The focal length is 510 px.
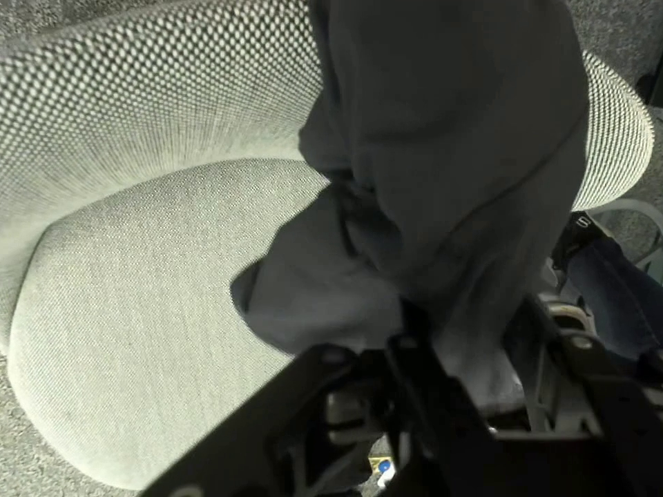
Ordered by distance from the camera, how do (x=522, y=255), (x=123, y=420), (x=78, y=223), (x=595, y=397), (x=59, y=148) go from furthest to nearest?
1. (x=123, y=420)
2. (x=78, y=223)
3. (x=59, y=148)
4. (x=522, y=255)
5. (x=595, y=397)

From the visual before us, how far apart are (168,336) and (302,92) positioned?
0.44m

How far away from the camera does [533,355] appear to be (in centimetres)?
14.0

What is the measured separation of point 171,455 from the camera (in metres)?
0.64

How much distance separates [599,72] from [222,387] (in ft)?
1.75

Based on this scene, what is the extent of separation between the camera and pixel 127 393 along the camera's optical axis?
1.892 ft

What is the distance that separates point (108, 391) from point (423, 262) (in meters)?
0.52

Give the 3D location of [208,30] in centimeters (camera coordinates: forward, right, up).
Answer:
(15.3, -3.6, 6.4)

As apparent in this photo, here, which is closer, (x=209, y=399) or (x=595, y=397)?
(x=595, y=397)

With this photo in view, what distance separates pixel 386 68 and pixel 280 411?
86 millimetres

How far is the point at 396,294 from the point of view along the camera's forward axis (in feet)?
0.50

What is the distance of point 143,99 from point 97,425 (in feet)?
1.70

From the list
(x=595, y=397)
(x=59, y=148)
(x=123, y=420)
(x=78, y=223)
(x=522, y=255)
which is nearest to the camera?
(x=595, y=397)

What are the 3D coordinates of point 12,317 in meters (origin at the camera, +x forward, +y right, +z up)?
(0.511, -0.302, -0.066)

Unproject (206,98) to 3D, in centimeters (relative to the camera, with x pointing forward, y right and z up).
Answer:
(17.8, -4.2, 5.1)

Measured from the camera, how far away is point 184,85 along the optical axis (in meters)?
0.17

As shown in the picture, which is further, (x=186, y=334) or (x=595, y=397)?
(x=186, y=334)

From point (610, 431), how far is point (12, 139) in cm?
17.4

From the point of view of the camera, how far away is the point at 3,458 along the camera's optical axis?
1120mm

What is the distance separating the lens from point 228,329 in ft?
1.91

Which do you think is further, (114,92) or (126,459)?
(126,459)

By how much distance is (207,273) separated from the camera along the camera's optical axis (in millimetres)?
545

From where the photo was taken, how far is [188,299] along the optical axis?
1.809 feet
